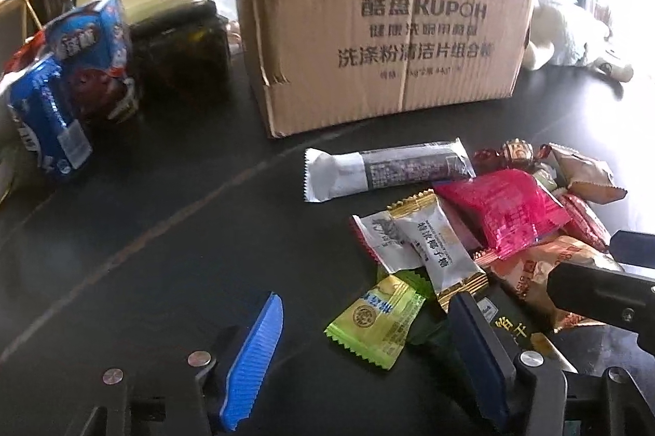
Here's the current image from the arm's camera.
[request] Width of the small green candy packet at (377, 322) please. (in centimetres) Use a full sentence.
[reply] The small green candy packet at (377, 322) is roughly 3 cm across.
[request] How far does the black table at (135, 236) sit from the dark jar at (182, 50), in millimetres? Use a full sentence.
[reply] Taking depth into account, the dark jar at (182, 50) and the black table at (135, 236) are 216 mm apart.
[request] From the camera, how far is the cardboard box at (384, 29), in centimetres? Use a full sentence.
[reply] The cardboard box at (384, 29) is at a depth of 18 cm.
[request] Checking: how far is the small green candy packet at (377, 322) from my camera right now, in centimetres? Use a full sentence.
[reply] The z-distance from the camera to the small green candy packet at (377, 322) is 13 cm.
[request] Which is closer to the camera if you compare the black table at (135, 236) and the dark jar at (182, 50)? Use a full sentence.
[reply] In this photo, of the black table at (135, 236) and the dark jar at (182, 50), the one closer to the camera is the black table.
